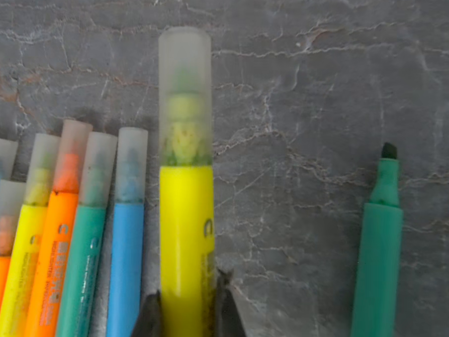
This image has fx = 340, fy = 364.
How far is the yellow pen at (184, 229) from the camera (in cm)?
8.8
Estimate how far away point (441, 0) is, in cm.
16.6
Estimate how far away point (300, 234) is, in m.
0.16
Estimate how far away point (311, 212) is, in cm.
16.0
